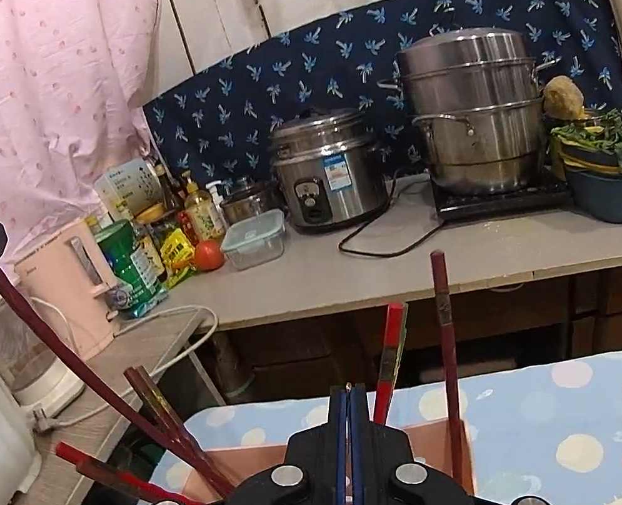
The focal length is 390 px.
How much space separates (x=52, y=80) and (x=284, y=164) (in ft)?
2.394

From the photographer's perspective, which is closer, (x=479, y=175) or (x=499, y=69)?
(x=499, y=69)

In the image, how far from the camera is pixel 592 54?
70.2 centimetres

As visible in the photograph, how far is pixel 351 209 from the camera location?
0.866 meters

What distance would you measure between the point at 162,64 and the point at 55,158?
21.65 inches

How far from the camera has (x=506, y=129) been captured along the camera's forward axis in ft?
2.056

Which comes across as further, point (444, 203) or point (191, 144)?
point (191, 144)

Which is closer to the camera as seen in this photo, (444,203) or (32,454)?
(32,454)

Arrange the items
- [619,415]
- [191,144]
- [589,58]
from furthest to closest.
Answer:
[191,144], [589,58], [619,415]

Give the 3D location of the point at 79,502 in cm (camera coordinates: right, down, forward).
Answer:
(-29.5, 28.6, 33.5)

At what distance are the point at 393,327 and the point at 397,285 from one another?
0.424 metres

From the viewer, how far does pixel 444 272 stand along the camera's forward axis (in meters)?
0.191

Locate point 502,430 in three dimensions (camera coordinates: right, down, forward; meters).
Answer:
(0.188, 0.172, 0.319)

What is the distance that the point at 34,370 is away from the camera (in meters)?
0.551

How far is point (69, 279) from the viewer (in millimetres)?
638

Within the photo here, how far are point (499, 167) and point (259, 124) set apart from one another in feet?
2.374

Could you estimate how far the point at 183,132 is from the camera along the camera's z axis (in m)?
1.192

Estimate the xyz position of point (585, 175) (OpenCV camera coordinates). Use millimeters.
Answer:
(471, -152, 546)

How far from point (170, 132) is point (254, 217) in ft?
1.653

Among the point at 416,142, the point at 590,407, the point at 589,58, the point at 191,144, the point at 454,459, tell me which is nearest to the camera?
the point at 454,459

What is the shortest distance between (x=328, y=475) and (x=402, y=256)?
61.9cm

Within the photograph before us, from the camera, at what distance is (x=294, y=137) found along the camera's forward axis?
32.98 inches

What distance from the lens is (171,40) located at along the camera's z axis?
1.146 meters
